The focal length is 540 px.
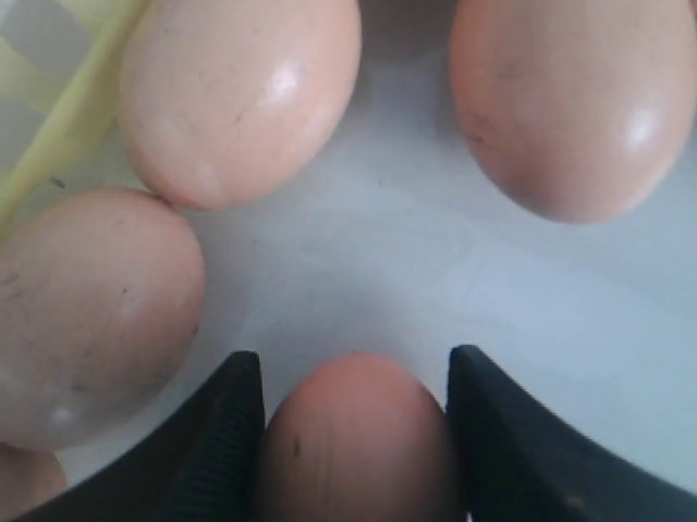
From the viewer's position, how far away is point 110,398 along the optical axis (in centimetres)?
10.2

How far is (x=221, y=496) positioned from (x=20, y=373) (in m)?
0.043

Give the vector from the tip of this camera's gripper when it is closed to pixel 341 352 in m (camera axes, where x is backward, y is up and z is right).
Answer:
(-0.016, 0.005, -0.003)

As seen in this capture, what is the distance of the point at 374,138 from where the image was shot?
0.441 ft

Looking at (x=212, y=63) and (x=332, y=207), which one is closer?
(x=212, y=63)

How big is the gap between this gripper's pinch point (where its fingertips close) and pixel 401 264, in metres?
0.033

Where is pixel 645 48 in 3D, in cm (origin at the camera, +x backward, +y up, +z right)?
(-8.5, 3.0, 4.7)

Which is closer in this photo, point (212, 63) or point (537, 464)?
point (537, 464)

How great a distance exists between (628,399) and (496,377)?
0.054 metres

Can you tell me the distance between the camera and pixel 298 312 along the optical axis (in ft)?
0.449

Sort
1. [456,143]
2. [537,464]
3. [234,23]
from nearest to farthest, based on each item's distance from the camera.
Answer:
[537,464]
[234,23]
[456,143]

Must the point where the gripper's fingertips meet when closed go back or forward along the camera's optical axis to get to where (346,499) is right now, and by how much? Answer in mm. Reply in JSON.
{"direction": "back", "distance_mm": 35}

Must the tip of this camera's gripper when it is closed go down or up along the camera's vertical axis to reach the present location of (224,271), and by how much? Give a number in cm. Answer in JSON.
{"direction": "up", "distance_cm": 2.5}

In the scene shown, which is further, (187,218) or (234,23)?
(187,218)

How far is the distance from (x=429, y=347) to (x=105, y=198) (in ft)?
0.270

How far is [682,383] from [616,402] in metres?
0.016

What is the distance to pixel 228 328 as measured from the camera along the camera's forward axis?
138 millimetres

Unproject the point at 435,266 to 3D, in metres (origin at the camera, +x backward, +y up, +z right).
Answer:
(-0.134, -0.007, 0.022)

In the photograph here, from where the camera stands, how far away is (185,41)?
0.095m

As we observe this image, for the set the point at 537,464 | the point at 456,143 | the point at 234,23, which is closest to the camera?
the point at 537,464

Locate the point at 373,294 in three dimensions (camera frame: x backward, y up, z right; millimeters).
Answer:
(-136, -14, 7)

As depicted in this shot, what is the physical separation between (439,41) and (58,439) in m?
0.120

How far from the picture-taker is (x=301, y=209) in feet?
0.446

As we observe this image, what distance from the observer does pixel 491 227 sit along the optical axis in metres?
0.133

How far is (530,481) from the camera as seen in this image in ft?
0.234

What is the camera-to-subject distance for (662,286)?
13.1cm

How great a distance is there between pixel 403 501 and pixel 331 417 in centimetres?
1.8
